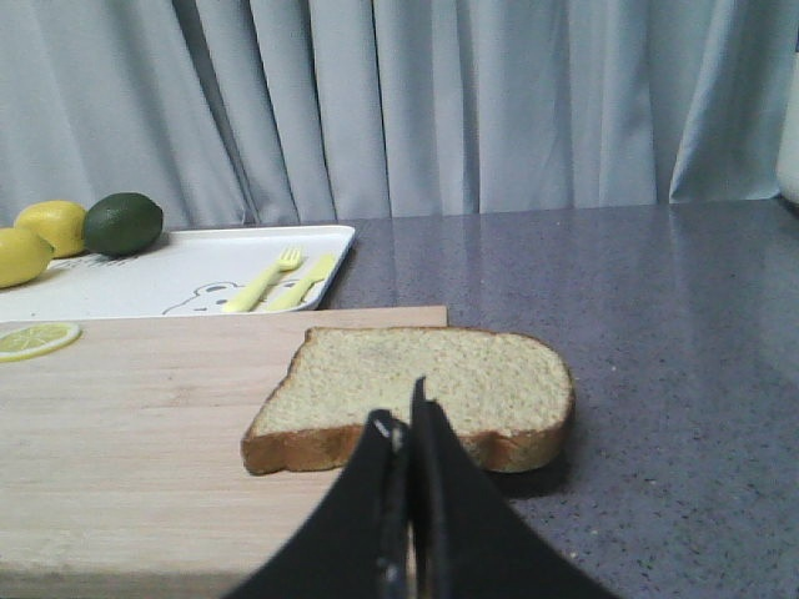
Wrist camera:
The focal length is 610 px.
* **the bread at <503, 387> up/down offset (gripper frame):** 7.5 cm down
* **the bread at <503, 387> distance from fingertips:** 17.8 cm
